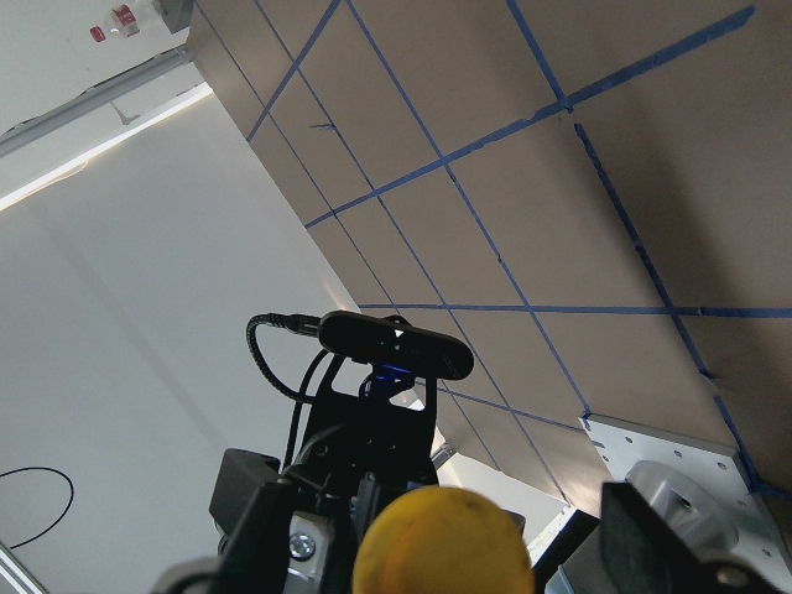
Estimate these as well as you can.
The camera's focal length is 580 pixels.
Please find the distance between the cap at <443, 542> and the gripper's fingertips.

Distance is 1.4in.

